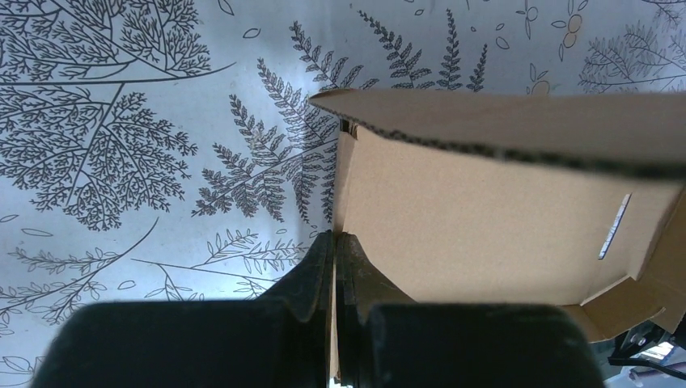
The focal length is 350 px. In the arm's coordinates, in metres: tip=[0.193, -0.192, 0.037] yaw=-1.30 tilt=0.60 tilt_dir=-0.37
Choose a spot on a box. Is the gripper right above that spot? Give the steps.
Box: pixel (553, 229)
Where the gripper would land: (318, 214)
Offset right in the picture ≈ 0.156 m
Offset up in the picture ≈ -0.032 m
Picture right, in the arm's axes = (cos(yaw), sin(yaw)) = (cos(-1.30), sin(-1.30)) = (0.267, -0.964)
Picture up, in the arm's axes = (-sin(yaw), cos(yaw)) = (0.964, 0.267)
Move = offset right × picture right + offset up × picture up = 0.156 × (0.267, -0.964) + (-0.032) × (0.964, 0.267) = (0.011, -0.159) m
Target = tip + move = (0.193, -0.192) + (0.011, -0.159) = (0.204, -0.351) m
Length of the move = √(0.011² + (-0.159)²) = 0.159 m
Lined up (within 0.02 m)? 0.159 ≥ 0.02, so no
